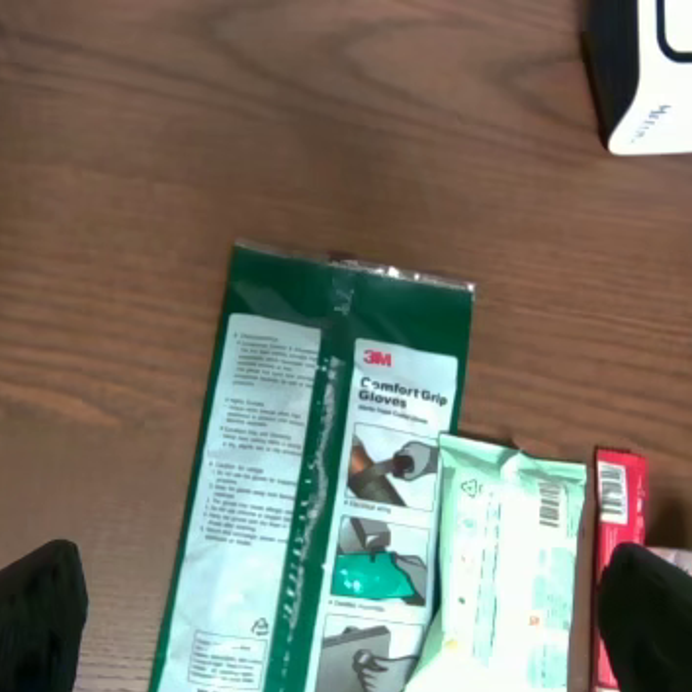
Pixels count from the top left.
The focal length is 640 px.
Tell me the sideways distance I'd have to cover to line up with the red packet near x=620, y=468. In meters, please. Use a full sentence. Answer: Seen from the wrist camera, the red packet near x=620, y=468 is offset from the fingertips by 0.160 m right.
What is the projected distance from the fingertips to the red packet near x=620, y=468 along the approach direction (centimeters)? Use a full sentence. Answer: In the pointing direction, the distance still to close between the jaws and the red packet near x=620, y=468 is 22.1 cm.
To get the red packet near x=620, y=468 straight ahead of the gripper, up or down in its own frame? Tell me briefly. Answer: You'd move down.
